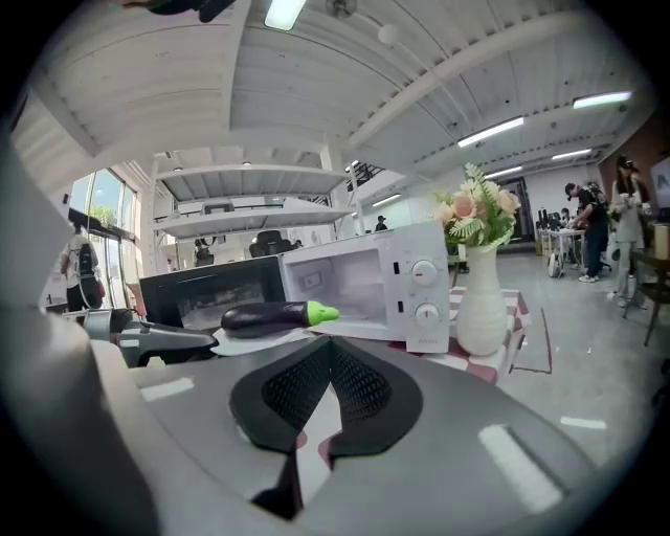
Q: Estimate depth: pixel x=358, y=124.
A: About 2.0 m.
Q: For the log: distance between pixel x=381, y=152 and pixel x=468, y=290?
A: About 3.6 m.
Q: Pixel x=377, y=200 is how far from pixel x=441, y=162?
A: About 2.3 m.
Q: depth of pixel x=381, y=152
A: About 2.8 m.
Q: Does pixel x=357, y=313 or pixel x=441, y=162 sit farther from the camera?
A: Pixel x=441, y=162.
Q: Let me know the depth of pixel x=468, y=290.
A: About 0.2 m.
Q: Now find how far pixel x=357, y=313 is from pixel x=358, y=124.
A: About 2.8 m.
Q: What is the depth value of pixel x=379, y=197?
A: About 4.9 m.
